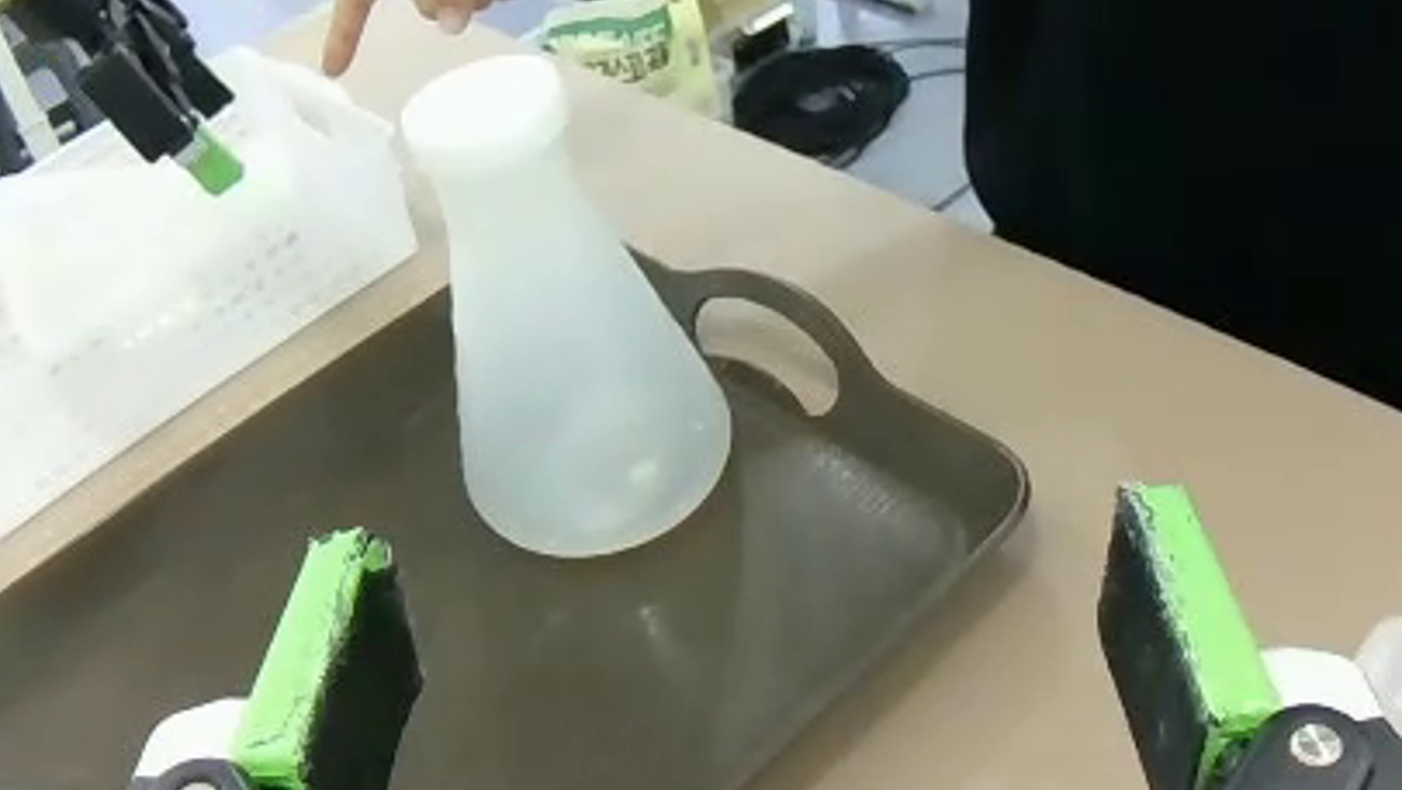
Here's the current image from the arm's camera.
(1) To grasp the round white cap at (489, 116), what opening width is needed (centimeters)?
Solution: 5.0 cm
